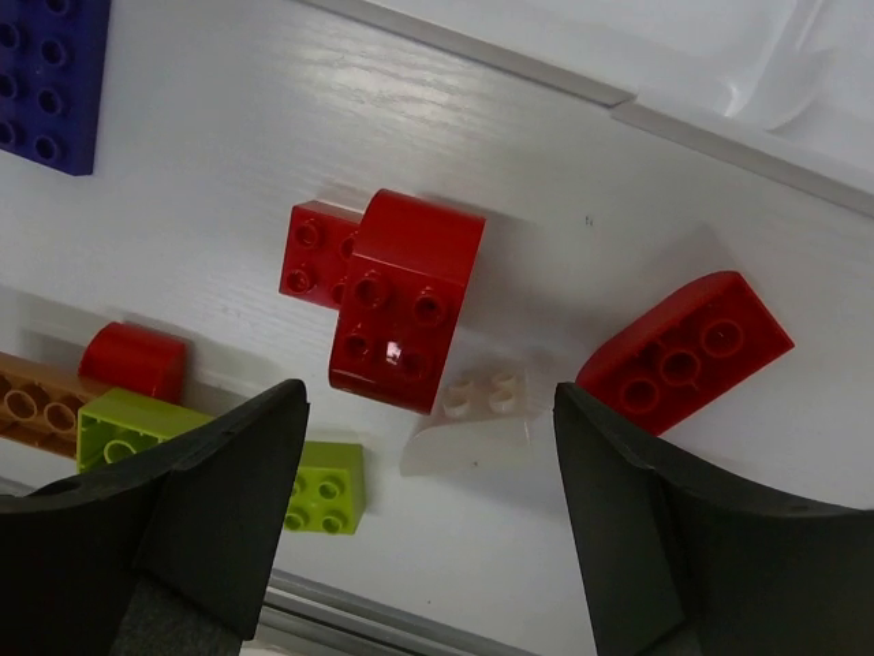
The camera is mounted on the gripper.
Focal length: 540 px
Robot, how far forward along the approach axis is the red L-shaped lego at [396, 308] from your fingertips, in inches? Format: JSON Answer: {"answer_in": 0.8}
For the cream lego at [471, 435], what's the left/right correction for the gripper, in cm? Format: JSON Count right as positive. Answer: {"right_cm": 1.3}
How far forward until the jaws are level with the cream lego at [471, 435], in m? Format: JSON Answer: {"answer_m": 0.007}
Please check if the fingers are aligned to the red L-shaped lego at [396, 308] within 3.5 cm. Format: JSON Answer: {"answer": true}
